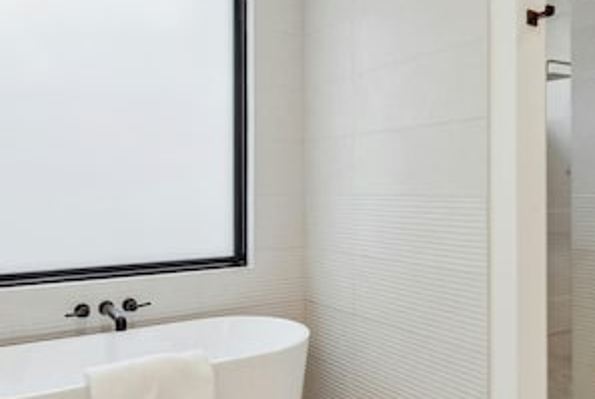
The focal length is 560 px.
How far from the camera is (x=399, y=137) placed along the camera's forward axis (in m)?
2.46

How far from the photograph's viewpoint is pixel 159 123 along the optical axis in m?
2.77

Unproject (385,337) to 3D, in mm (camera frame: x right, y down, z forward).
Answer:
(398, 621, 2543)

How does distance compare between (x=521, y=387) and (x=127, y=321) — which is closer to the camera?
(x=521, y=387)

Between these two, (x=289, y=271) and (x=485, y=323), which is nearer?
(x=485, y=323)

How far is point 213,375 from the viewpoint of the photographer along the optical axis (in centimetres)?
198

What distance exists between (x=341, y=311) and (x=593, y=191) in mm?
1349

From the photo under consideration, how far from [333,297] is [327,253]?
23 cm

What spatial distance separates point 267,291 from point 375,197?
2.66ft

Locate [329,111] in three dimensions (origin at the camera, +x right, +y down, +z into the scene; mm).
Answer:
(167, -456, 2905)

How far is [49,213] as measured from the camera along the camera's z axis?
248cm

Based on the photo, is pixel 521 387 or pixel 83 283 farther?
pixel 83 283

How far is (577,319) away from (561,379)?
0.29m

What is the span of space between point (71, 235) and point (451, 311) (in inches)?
65.9

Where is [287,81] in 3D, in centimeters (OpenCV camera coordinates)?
(-5, -64, 304)

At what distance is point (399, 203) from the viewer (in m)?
2.47

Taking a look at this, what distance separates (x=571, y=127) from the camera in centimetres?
270

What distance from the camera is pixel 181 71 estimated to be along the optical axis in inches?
111

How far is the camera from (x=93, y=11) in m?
2.59

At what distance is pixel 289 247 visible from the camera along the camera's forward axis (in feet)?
10.0

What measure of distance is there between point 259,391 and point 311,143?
54.8 inches

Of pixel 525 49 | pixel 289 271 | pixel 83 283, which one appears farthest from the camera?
pixel 289 271

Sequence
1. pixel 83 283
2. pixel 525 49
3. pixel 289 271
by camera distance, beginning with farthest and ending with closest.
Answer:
pixel 289 271 → pixel 83 283 → pixel 525 49
